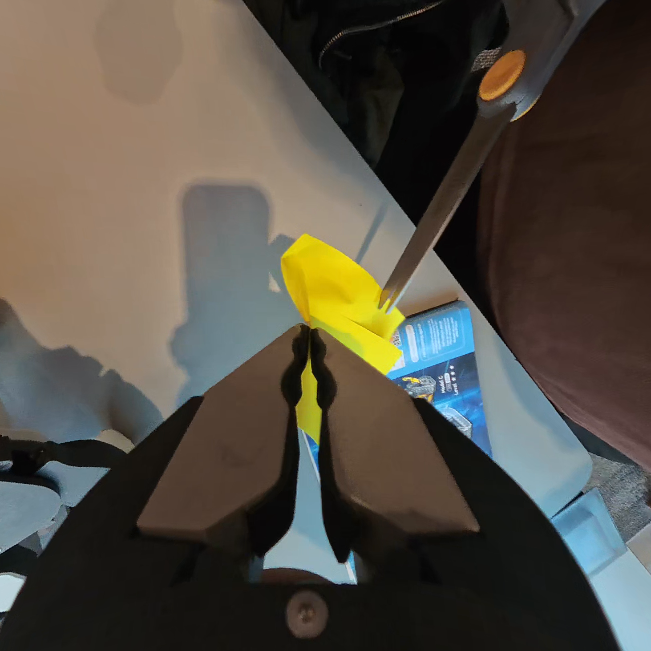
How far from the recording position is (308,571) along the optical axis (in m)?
0.252

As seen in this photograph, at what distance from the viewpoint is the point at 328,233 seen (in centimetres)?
22.4

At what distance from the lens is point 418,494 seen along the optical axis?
0.068 meters

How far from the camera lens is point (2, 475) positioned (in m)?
0.111

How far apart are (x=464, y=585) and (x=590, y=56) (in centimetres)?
23.4

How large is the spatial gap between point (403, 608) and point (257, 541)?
32mm

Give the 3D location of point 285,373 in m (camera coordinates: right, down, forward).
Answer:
(-0.012, 0.015, 0.103)

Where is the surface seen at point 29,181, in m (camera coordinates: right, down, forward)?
(-0.155, -0.073, 0.189)

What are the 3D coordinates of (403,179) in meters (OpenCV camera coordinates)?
(0.107, -0.198, 0.532)

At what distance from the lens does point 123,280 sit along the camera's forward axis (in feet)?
0.668

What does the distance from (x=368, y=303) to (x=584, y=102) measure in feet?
0.469

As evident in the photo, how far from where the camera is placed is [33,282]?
19.4cm

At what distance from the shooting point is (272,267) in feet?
0.721

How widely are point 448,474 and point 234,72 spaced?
8.68 inches

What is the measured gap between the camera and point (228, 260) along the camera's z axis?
21.4 centimetres

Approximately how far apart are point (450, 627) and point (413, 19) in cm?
59.0

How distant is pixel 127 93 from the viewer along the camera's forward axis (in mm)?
194
